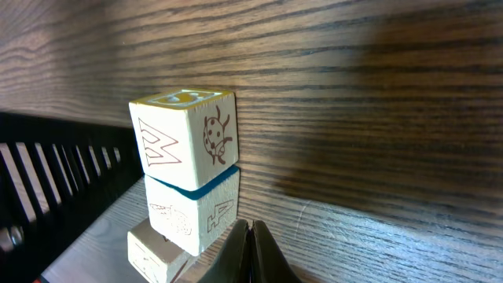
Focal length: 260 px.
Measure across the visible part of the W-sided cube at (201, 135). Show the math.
Actual span ≈ 3.9 cm
Edges: (139, 149), (236, 128)
Span in pixels = sqrt((236 - 139)^2 + (149 - 128)^2) = 99 px
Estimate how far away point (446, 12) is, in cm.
6.1
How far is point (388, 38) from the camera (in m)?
0.069
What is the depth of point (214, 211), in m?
0.106
